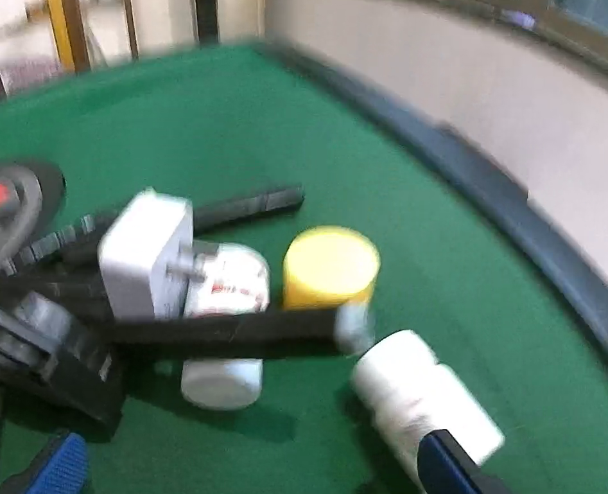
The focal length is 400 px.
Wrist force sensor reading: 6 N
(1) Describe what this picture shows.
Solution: A green surface with a dark raised edge holds white bottles, a yellow cylindrical object, a white plug adapter and several black rod-like items, with blue and black gripper tips at the bottom.
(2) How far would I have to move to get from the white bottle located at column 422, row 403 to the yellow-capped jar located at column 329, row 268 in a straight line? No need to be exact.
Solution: About 67 mm.
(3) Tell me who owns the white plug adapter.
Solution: The photo can't tell me that.
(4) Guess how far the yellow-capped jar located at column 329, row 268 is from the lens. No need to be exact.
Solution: About 164 mm.
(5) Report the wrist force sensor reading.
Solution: 6 N
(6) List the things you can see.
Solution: White bottles, a yellow cylinder, a white plug adapter, black rod-like items and a green surface.
